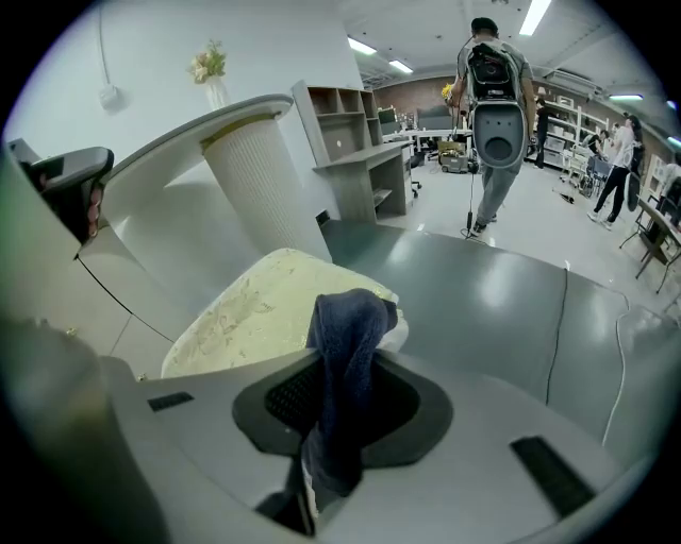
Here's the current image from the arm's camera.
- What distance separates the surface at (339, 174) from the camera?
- about 106.4 cm
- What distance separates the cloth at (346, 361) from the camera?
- about 9.2 cm
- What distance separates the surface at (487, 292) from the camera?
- about 52.7 cm
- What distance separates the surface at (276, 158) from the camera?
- about 44.1 cm
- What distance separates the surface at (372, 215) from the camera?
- about 115.8 cm
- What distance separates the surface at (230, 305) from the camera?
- about 21.4 cm
